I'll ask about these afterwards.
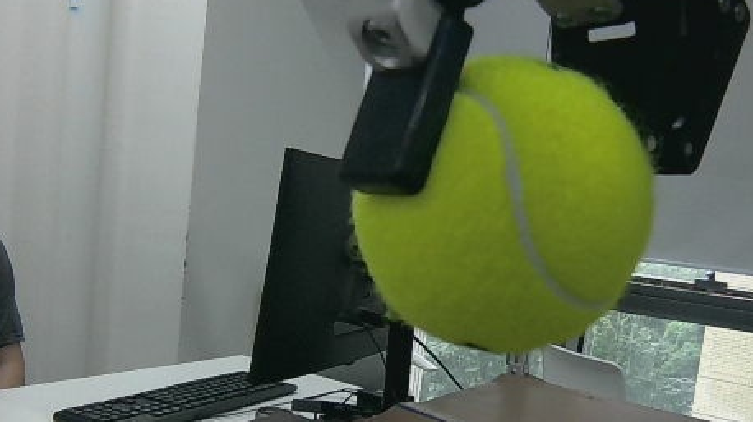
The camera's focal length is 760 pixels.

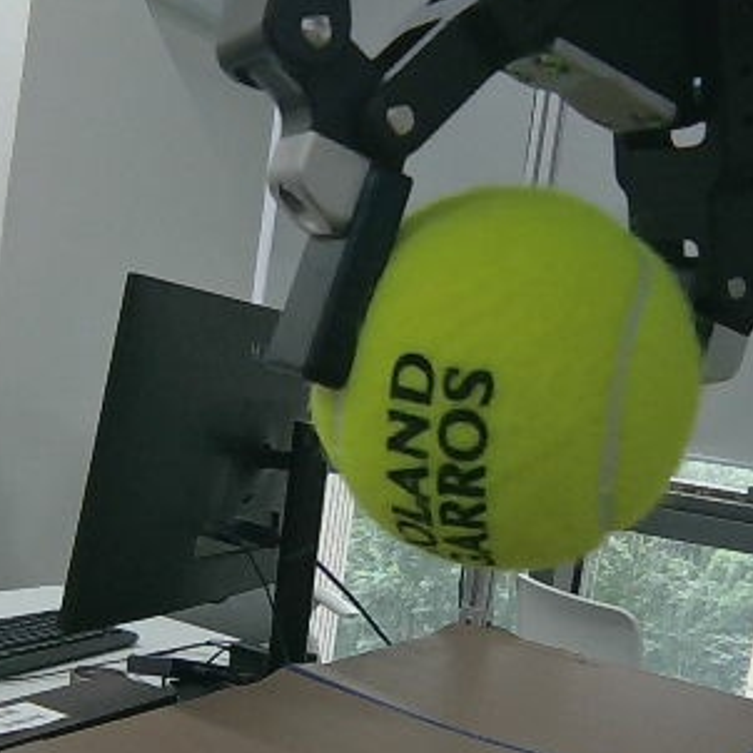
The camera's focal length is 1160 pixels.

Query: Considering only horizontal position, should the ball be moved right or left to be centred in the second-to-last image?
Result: left
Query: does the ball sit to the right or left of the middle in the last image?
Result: right
